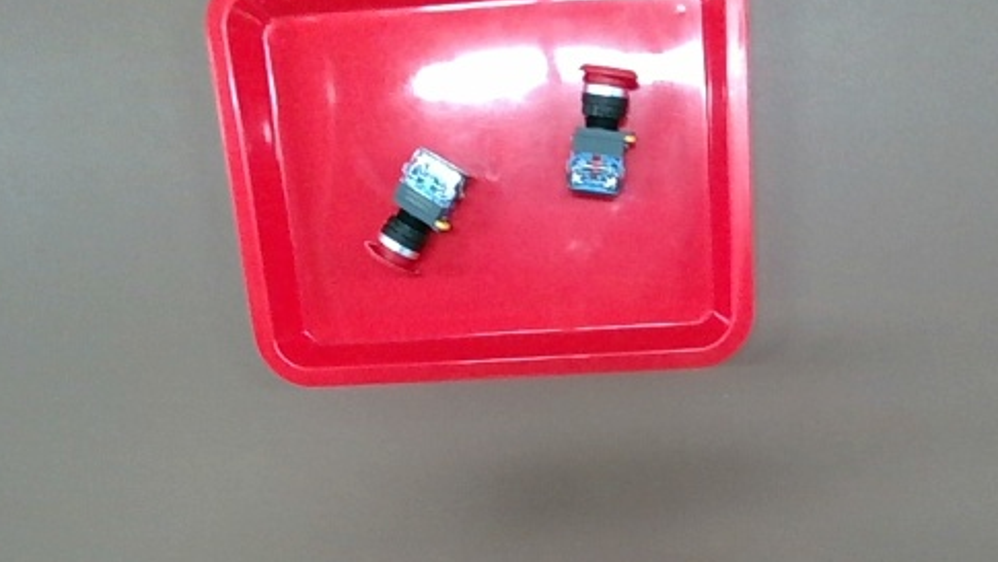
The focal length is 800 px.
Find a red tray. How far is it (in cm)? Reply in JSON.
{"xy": [350, 62], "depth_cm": 51.6}
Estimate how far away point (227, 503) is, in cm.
59.3
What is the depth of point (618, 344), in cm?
53.5
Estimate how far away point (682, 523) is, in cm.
58.1
